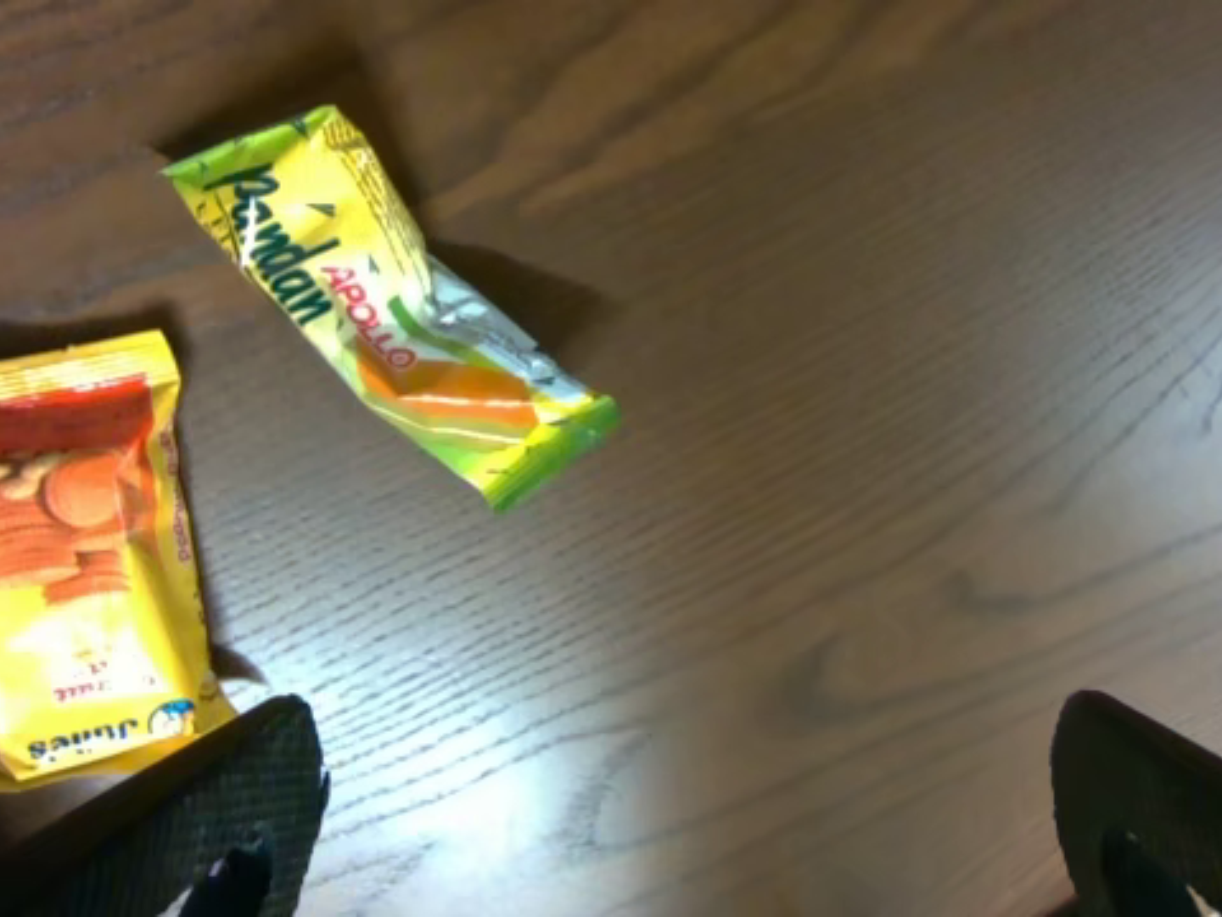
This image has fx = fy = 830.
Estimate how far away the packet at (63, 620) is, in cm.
21.4
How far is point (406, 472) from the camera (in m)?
0.250
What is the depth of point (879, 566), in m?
0.308
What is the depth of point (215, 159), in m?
0.199
